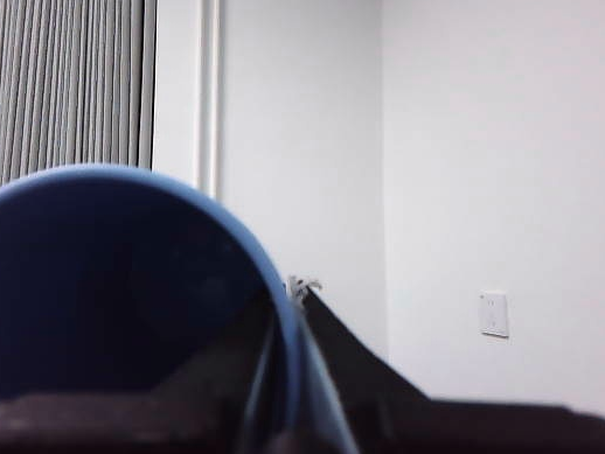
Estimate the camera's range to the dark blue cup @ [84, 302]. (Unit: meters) 0.164 m.
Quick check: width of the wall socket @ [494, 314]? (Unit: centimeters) 7.4 cm.
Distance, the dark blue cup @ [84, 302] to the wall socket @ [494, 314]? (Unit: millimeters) 1223 mm.
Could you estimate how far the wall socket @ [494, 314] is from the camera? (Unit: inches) 48.6 in.
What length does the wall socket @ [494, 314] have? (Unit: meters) 0.107 m.
